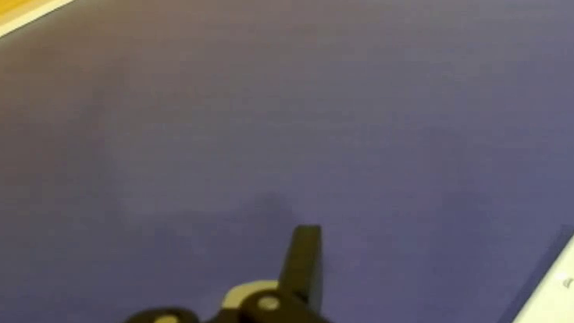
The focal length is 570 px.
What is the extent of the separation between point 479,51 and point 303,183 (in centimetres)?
21.4

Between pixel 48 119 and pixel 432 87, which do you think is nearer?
pixel 432 87

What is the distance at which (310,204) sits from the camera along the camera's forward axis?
40.7 cm

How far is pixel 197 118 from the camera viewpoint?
0.565 m

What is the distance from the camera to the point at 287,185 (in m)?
0.434

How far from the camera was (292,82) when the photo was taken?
1.863ft

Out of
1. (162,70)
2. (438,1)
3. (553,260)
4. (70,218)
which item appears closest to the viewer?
(553,260)

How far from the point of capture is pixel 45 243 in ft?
1.531

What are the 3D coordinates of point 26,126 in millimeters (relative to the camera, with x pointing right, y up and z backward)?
(-276, 37, -668)

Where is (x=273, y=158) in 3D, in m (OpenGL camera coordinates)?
(-0.010, 0.002, -0.467)

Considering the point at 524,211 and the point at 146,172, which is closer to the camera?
the point at 524,211

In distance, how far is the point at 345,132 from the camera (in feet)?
1.526

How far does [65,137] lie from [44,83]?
7.14 inches

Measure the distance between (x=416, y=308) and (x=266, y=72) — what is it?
354mm

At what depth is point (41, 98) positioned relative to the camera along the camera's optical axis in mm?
724

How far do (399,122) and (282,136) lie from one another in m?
0.102

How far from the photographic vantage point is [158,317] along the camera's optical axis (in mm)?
111

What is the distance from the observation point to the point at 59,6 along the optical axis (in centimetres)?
107.0

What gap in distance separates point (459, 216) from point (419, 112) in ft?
0.420

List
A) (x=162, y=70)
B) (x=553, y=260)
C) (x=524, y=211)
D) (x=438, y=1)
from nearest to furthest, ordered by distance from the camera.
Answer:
(x=553, y=260), (x=524, y=211), (x=438, y=1), (x=162, y=70)

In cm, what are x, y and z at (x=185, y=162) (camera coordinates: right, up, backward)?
(-8.4, -0.1, -50.4)

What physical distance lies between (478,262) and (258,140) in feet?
0.780

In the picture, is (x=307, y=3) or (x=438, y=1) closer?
(x=438, y=1)
